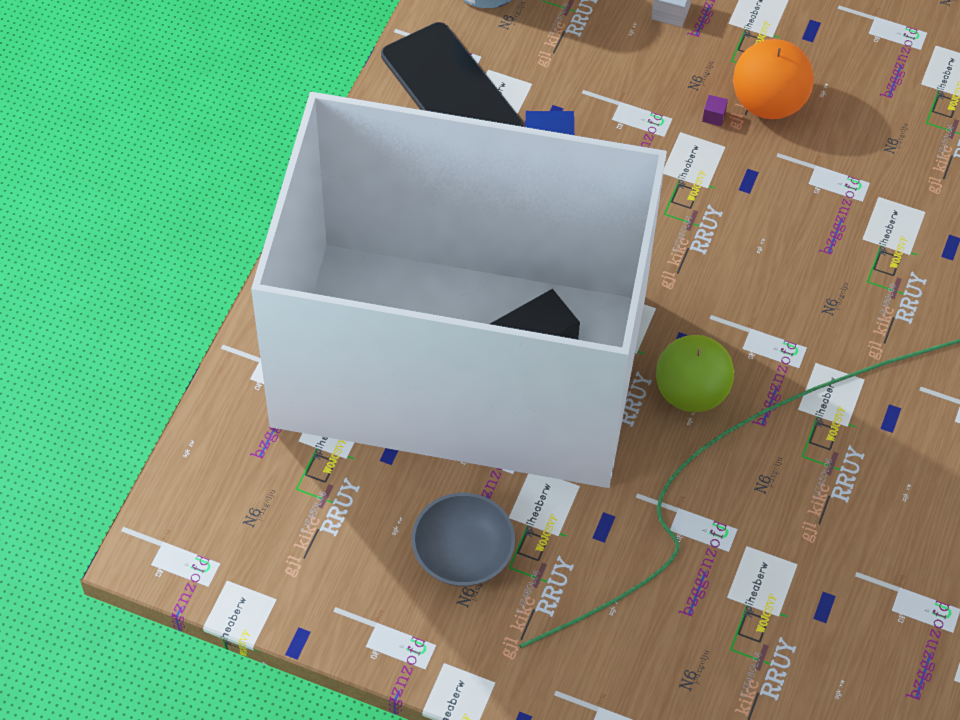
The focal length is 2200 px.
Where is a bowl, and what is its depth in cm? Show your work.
Location: (463, 539)
Edge pixels: (412, 539), (514, 539)
Apparent size = 514 - 412 = 102 px
Physical size: about 8.5 cm
Distance = focal length * physical size / apparent size = 2200 * 8.5 / 102 = 183.3 cm
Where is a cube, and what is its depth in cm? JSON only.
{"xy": [715, 110], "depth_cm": 208.2}
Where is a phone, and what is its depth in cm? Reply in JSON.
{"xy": [446, 76], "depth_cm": 211.2}
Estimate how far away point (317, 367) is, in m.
1.814
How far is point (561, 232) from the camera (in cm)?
192.5
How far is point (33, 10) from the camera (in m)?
3.047
